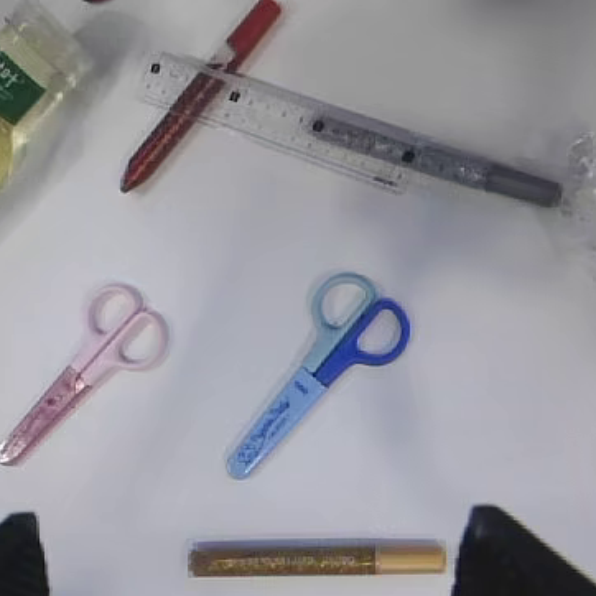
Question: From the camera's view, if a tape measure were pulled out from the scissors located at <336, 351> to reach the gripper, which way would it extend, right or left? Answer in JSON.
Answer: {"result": "left"}

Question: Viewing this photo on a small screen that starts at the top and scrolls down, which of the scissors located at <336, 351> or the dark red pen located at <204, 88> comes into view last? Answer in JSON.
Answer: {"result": "the scissors"}

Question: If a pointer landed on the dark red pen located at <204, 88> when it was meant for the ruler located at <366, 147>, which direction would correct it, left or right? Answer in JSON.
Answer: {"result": "right"}

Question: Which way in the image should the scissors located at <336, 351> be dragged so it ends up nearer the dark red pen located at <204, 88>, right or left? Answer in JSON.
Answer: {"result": "left"}

